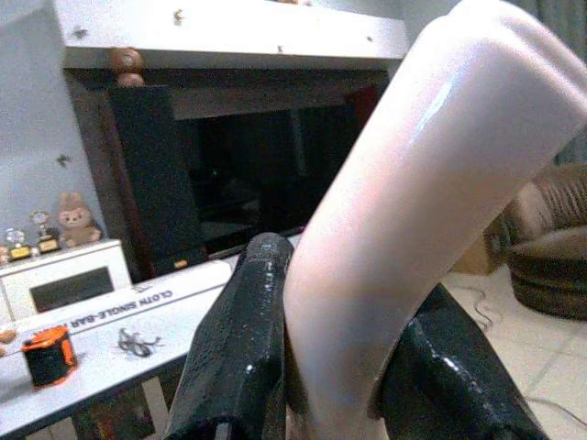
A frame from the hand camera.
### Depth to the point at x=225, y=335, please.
2.2 in

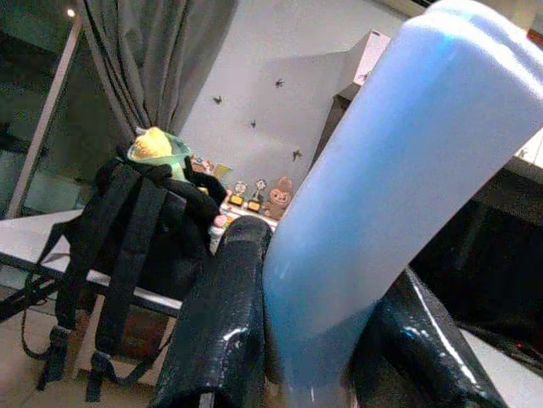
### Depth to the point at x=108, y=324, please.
22.1 in

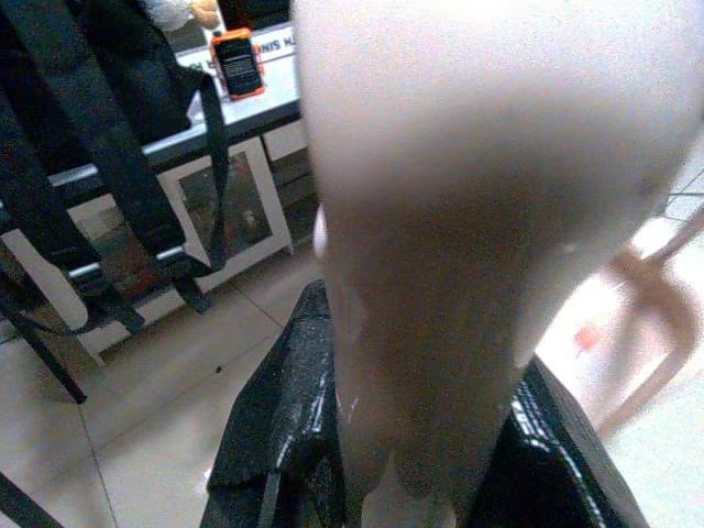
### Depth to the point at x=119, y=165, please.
16.3 in

